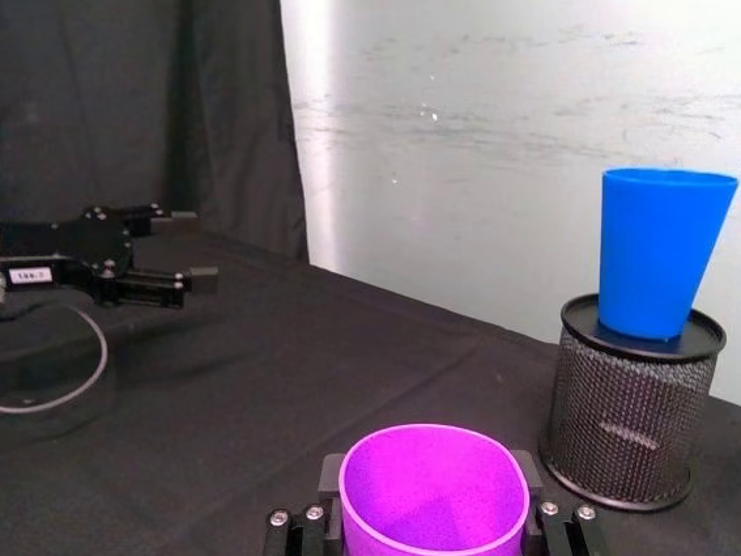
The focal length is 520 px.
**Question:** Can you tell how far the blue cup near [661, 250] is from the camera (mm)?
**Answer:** 247

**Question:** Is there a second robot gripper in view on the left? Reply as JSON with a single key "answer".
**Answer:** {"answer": "yes"}

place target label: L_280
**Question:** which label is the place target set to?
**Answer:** The place target is set to L_280.

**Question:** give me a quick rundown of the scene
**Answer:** A gripper at the bottom of the frame has a bright magenta cup between its fingers, over a table covered in dark cloth. On the right, a blue cup sits on top of a black mesh container, and another black robot arm reaches in from the left. Behind the table there's a scuffed pale wall and a dark curtain.

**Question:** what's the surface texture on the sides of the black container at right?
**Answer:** Its sides are a fine metal-looking mesh.

